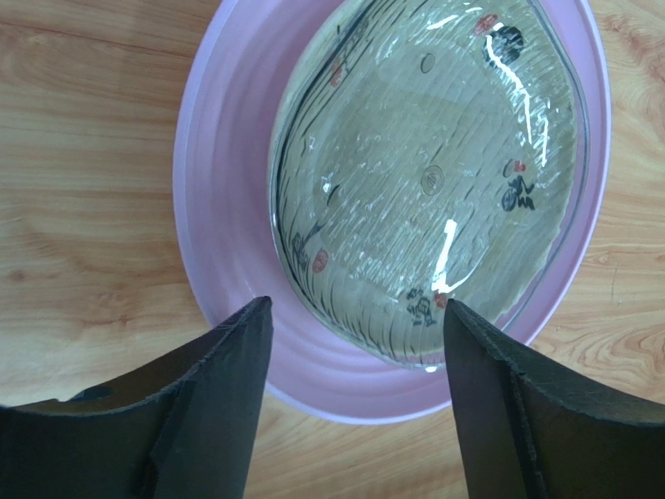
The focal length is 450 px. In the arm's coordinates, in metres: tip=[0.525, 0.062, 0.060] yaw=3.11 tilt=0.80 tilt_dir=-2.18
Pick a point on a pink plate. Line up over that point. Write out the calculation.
Pink plate: pixel (330, 380)
Where the gripper would land: (325, 289)
Gap right in the picture ≈ 0.000 m
Gap up in the picture ≈ -0.036 m
Picture right, in the arm's axes = (cos(yaw), sin(yaw)) = (cos(3.11), sin(3.11)) = (-1.000, 0.032)
Picture up, in the arm's axes = (-sin(yaw), cos(yaw)) = (-0.032, -1.000)
Move = gap right × picture right + gap up × picture up = 0.000 × (-1.000, 0.032) + (-0.036) × (-0.032, -1.000) = (0.001, 0.036) m
Goal = tip + move = (0.525, 0.062) + (0.001, 0.036) = (0.526, 0.098) m
Length of the move = √(0.001² + 0.036²) = 0.036 m
Already lined up (within 0.02 m)? 0.036 ≥ 0.02, so no
